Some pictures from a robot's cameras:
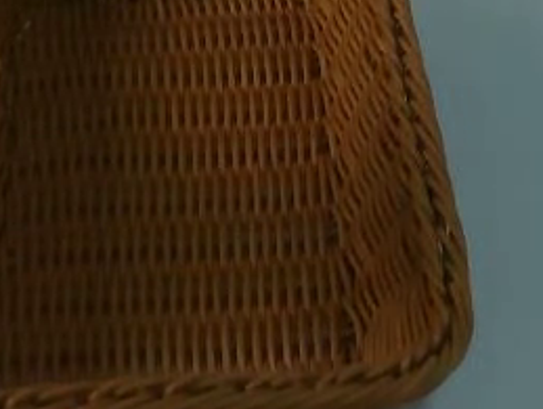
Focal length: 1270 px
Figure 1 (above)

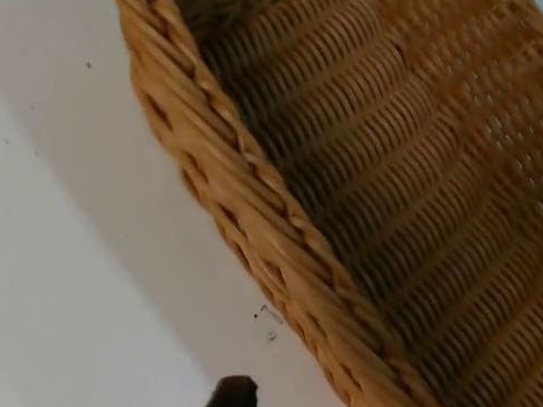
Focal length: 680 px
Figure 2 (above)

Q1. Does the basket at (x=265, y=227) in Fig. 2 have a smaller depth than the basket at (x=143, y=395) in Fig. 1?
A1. Yes

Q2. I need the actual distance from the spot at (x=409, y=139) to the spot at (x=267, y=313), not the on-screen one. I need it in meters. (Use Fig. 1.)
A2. About 0.086 m

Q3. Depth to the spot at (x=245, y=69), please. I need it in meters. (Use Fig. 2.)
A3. About 0.292 m

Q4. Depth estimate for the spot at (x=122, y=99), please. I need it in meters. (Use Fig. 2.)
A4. About 0.275 m

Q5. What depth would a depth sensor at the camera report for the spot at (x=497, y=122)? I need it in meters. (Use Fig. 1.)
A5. About 0.549 m

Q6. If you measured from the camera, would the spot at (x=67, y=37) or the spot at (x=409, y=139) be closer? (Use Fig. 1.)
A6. The spot at (x=409, y=139)

